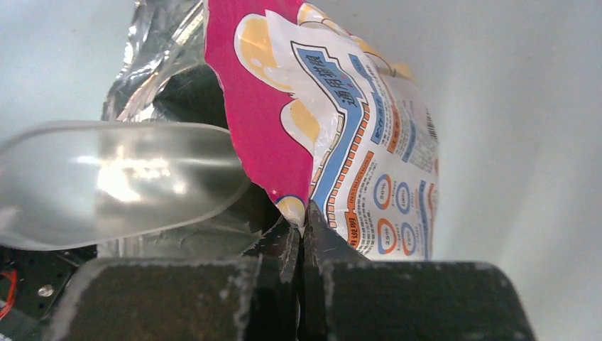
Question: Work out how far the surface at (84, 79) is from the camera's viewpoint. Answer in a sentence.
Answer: The depth is 42.8 centimetres.

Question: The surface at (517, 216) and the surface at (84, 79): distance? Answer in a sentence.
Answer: I get 65.1 centimetres.

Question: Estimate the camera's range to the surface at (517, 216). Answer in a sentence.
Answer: The surface at (517, 216) sits about 43.7 centimetres away.

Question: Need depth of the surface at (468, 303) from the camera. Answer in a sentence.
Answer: It's 3.2 centimetres away.

